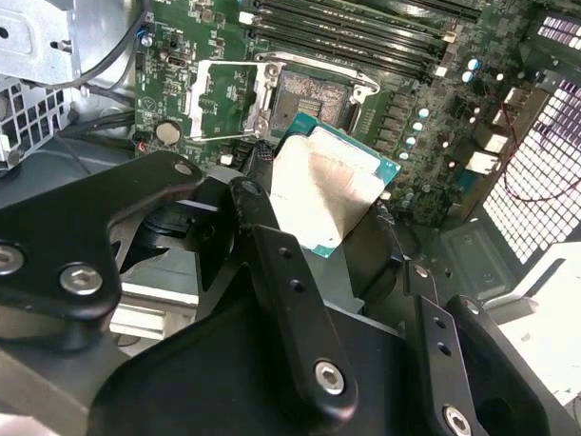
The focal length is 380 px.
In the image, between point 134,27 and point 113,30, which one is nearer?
point 134,27

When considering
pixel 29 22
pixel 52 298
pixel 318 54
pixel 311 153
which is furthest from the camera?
pixel 318 54

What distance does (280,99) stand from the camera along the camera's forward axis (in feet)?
1.006

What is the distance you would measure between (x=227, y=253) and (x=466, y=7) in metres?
0.266

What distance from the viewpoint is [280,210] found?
0.489 ft

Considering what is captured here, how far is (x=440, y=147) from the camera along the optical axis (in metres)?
0.331

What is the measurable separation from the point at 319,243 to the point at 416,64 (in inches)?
7.98

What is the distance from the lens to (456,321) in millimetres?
107

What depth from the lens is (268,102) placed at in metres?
0.304

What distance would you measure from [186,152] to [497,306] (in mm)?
279

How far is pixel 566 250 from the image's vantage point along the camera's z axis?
0.224m

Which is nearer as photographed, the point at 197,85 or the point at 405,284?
the point at 405,284

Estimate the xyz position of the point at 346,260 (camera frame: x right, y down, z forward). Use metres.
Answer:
(0.022, 0.017, 0.149)

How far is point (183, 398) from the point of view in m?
0.056

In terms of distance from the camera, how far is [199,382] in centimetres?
5.9

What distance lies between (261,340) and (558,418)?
68mm

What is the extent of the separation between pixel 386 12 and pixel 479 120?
4.70 inches

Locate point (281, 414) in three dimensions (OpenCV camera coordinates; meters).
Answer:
(-0.001, 0.031, 0.061)

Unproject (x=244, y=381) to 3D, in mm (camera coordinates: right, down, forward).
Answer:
(-8, 27, 63)

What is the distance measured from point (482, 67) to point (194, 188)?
28.1cm

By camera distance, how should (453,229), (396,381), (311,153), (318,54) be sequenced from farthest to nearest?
(453,229) → (318,54) → (311,153) → (396,381)

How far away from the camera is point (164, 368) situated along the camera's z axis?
59 mm

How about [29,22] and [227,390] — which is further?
[29,22]
